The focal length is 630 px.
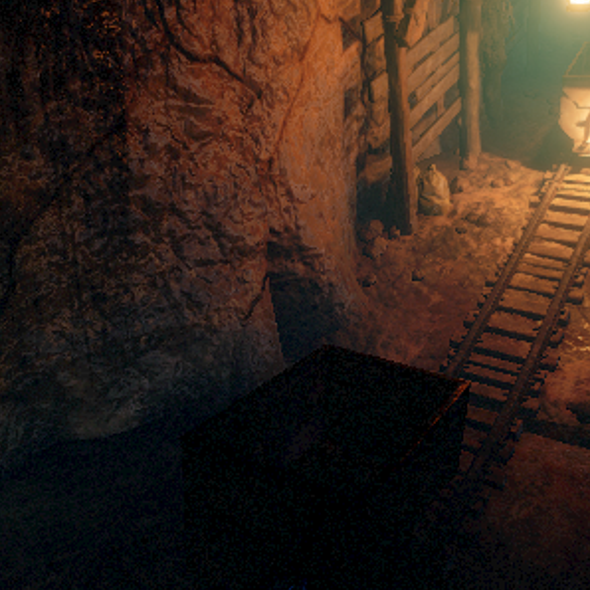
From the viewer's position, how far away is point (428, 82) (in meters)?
9.20

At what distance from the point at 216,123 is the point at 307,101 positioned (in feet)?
5.02

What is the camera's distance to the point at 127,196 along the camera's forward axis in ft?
17.7

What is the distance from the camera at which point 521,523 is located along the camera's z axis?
4850mm

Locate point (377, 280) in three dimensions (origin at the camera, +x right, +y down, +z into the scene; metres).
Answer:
(1.13, -0.19, 8.53)

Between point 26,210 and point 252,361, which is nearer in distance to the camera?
point 26,210

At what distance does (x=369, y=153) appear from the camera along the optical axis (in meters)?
9.37

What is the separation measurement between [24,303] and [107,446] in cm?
161

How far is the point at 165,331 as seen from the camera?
242 inches

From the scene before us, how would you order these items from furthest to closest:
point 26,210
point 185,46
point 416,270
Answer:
point 416,270
point 185,46
point 26,210

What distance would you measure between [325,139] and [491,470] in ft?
14.3

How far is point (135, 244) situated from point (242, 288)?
1.32 m

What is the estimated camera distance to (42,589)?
13.8ft

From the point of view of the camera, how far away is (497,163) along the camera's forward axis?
34.8 feet

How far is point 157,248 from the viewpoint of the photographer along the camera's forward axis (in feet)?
19.3

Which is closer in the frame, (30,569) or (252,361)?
(30,569)

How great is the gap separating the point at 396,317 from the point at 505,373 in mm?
1598

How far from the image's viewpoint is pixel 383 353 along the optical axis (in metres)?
7.39

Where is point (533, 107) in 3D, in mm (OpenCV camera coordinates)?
(4520, -3517, 11896)

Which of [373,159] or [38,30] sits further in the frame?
[373,159]

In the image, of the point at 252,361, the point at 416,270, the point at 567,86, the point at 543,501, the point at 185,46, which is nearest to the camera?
the point at 543,501

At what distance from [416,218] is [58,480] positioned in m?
6.07

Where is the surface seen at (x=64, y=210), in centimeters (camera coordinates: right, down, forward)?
(-177, -64, 500)
